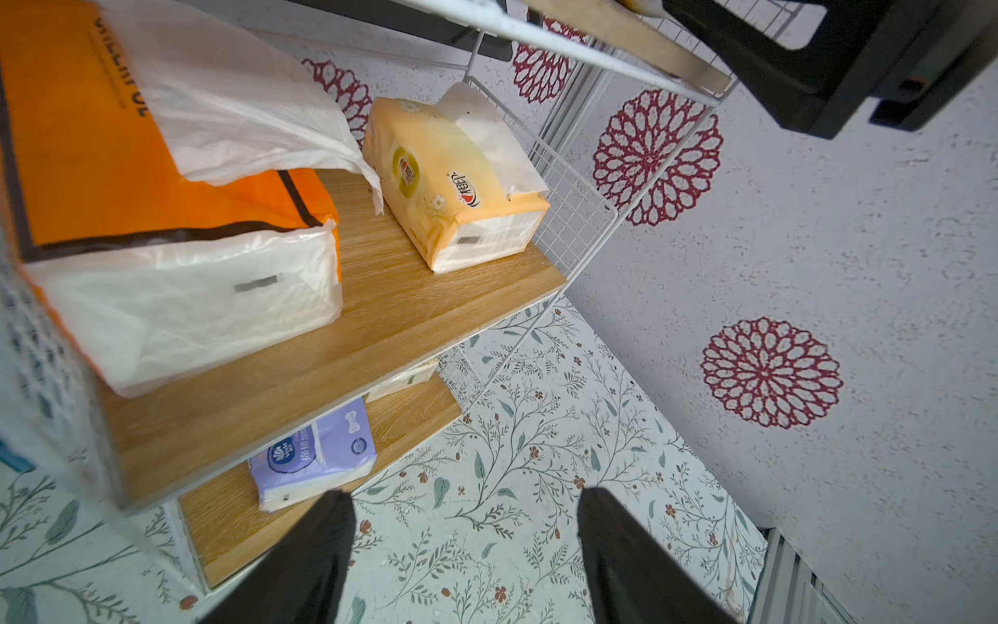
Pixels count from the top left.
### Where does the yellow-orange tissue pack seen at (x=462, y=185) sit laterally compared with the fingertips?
Left 0.008 m.

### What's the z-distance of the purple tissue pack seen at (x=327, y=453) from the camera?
0.320 m.

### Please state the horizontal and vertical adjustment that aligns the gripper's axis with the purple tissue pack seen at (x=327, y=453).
Left 0.134 m; down 0.167 m.

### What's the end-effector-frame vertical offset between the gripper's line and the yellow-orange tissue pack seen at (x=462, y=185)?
Up 0.053 m.

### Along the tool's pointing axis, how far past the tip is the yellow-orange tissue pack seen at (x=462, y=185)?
0.171 m.

